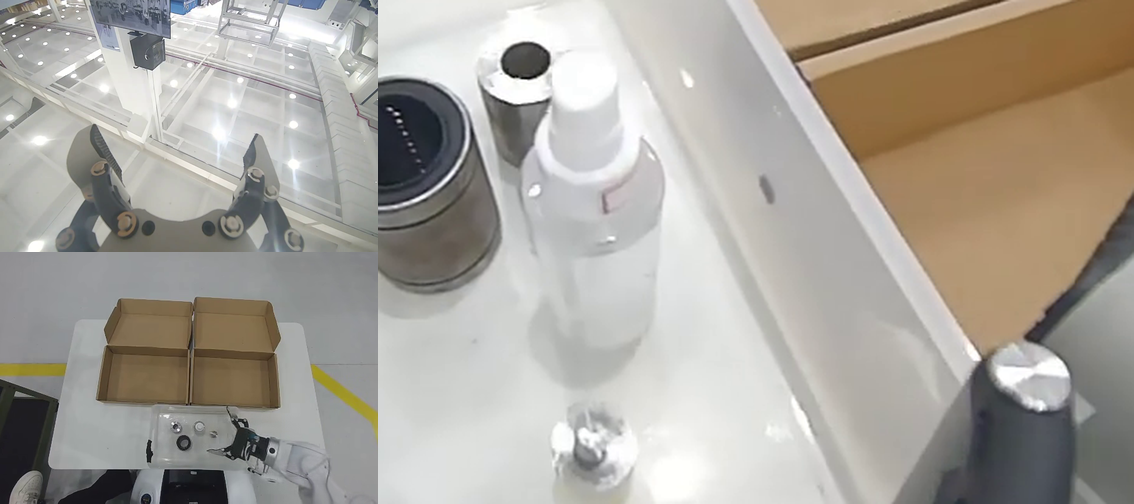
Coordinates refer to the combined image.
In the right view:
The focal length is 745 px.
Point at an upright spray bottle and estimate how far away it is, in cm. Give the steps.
Location: (594, 215)
Endpoints: (525, 217), (664, 185)
Apparent size = sqrt((664 - 525)**2 + (217 - 185)**2) = 143 px
True size ~ 3.6 cm
Depth = focal length * true size / apparent size = 745 * 3.6 / 143 = 18.8 cm
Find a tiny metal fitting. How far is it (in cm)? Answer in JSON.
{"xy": [594, 452], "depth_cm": 21.0}
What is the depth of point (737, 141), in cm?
25.9
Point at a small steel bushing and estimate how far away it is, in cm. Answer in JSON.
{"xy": [516, 97], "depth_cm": 26.6}
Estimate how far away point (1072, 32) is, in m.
0.29
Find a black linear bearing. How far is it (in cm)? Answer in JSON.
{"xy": [403, 194], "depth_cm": 22.3}
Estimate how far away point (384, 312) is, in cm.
27.6
